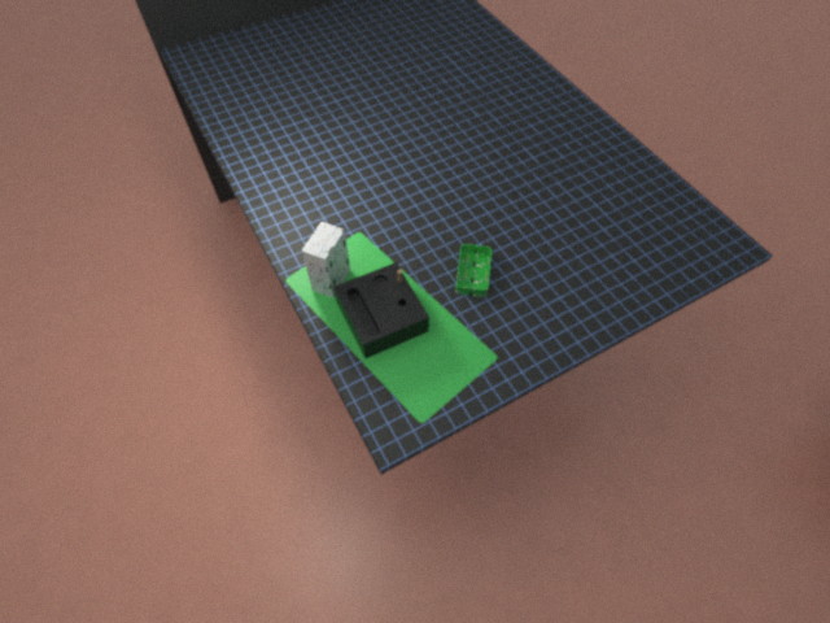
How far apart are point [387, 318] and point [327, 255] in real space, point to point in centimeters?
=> 18.5
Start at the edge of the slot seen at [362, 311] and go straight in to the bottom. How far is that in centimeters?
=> 2.1
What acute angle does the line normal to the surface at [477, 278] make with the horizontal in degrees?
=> 90
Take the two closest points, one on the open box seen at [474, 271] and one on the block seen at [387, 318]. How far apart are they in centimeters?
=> 10.9
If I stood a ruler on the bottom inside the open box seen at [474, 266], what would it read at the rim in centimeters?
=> 2.6
